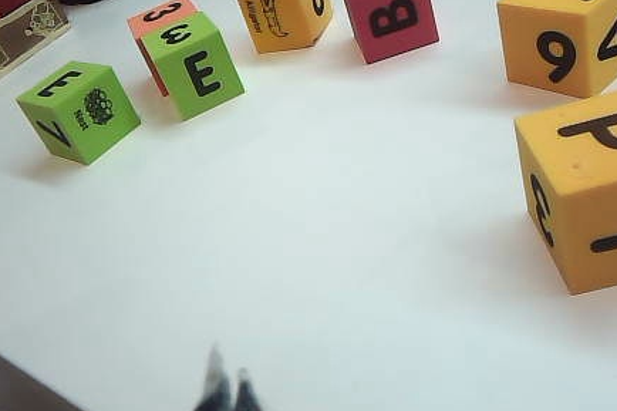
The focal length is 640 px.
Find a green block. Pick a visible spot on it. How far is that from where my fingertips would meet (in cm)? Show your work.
Where the fingertips would meet: pixel (230, 391), depth ≈ 9.6 cm
Green block: pixel (78, 110), depth ≈ 43.2 cm
Ahead = object depth - fingertip depth = 43.2 - 9.6 = 33.6 cm
Right of the fingertips ≈ -13.3 cm
Down from the fingertips ≈ -5.7 cm
Straight-line distance = sqrt(ahead^2 + right^2 + down^2) = sqrt(33.6^2 + (-13.3)^2 + (-5.7)^2) = 36.6 cm
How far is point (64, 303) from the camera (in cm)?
33.4
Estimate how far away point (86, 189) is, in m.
0.42
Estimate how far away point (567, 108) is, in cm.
25.4
